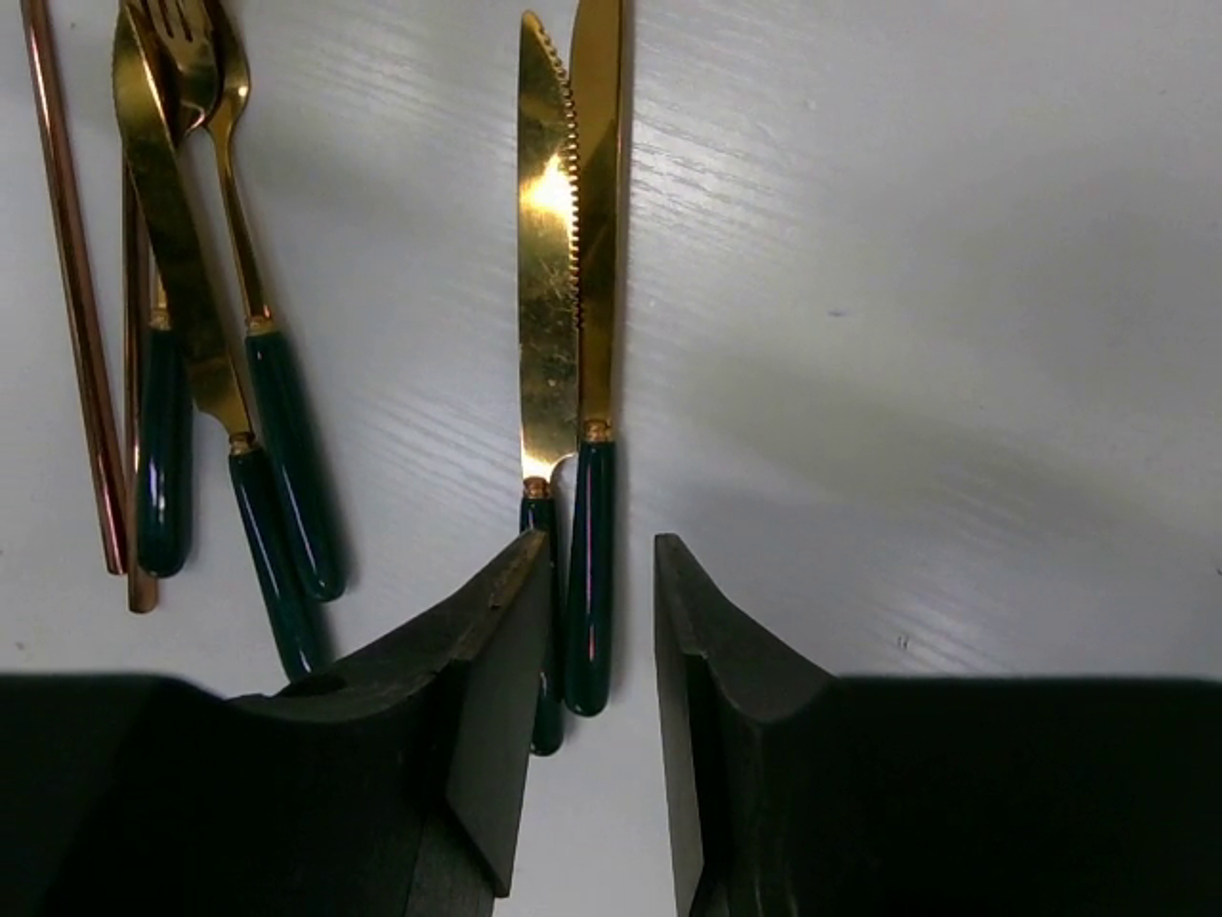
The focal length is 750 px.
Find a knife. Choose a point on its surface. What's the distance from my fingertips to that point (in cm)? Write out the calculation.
Where the fingertips would meet: at (598, 549), depth ≈ 14.9 cm
Knife: at (545, 104), depth ≈ 17.3 cm
Forward = object depth - fingertip depth = 17.3 - 14.9 = 2.4 cm
Right of the fingertips ≈ -1.3 cm
Down from the fingertips ≈ -10.0 cm
Distance = √(forward² + right² + down²) = √(2.4² + (-1.3)² + (-10.0)²) = 10.4 cm
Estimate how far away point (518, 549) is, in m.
0.13
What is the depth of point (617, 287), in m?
0.18
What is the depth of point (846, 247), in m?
0.17
